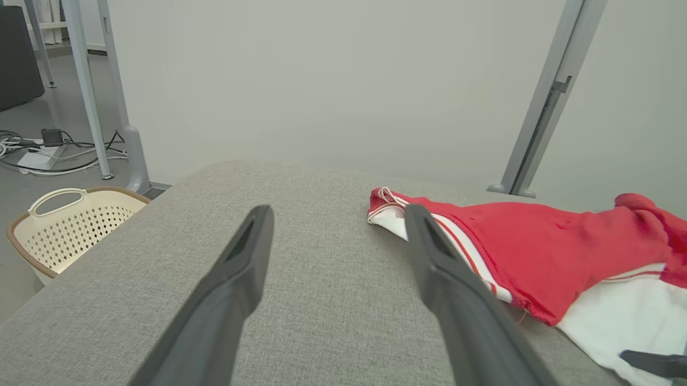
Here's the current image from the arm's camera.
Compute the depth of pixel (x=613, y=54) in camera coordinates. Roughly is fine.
62 cm.
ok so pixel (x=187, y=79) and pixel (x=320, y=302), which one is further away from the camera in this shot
Pixel (x=187, y=79).
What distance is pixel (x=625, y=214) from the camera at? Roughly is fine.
34 cm.
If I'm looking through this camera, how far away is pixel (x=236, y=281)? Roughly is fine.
7 cm.
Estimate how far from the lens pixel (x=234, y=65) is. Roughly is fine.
75 cm.
